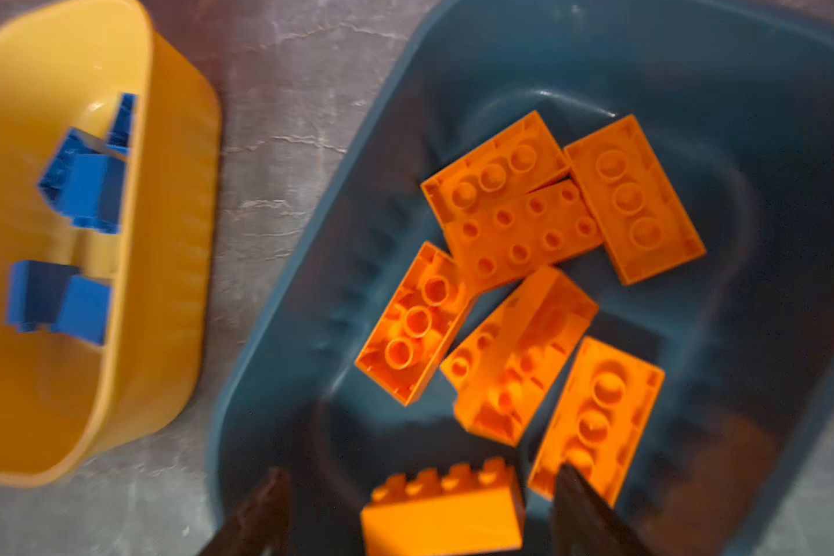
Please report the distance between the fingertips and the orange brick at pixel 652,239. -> 139 mm
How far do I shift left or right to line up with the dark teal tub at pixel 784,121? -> right: 131 mm
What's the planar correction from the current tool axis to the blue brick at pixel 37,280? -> left: 246 mm, then down: 35 mm
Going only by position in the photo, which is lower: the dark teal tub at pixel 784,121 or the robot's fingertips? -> the robot's fingertips
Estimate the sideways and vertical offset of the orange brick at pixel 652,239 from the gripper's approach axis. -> right: 102 mm, then up: 23 mm
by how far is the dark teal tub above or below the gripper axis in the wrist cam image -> up: 69 mm
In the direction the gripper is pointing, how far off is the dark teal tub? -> 81 mm
